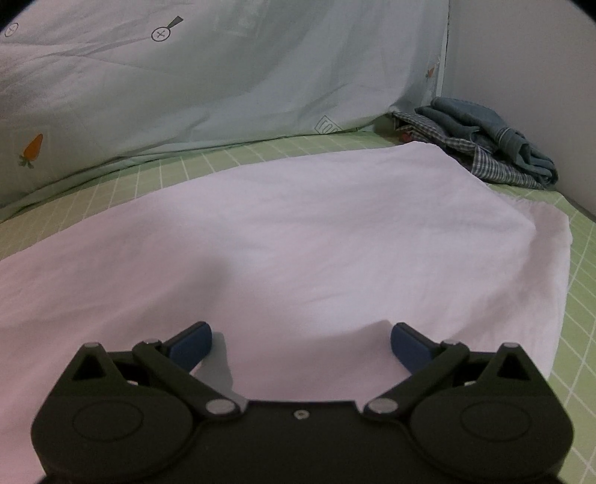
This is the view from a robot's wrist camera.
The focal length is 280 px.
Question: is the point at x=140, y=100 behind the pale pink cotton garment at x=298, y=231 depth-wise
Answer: yes

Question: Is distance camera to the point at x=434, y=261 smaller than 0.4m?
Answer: yes

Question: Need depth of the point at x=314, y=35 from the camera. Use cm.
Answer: The point at x=314, y=35 sits about 36.7cm away.

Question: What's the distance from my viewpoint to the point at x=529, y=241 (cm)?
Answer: Roughly 22.5cm from the viewpoint.

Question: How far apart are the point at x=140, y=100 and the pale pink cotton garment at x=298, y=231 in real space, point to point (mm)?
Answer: Just about 329mm.

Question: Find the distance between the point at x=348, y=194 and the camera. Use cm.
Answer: The camera is 28.0cm from the point at x=348, y=194.

